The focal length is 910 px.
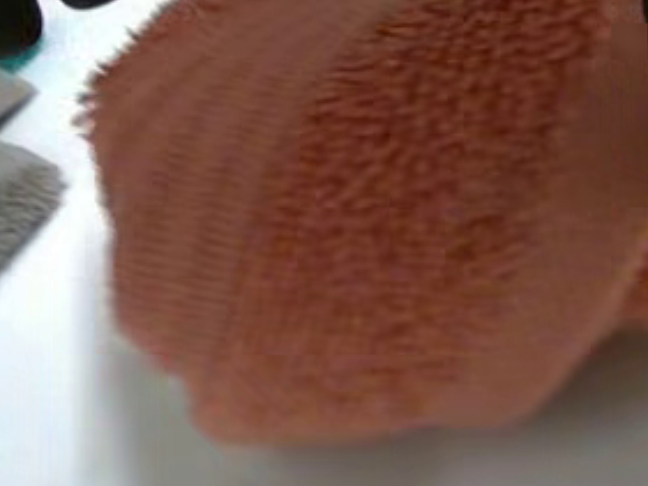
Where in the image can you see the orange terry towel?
(363,217)

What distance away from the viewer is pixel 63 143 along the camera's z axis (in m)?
0.305

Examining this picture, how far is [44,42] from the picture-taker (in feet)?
1.346

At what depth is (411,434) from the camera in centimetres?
15.2

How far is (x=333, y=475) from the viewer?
0.153 metres

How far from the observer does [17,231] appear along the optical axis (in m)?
0.257

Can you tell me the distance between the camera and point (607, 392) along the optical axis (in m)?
0.143

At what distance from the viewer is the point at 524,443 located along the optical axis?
14.3cm

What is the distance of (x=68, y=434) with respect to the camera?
18.7 centimetres
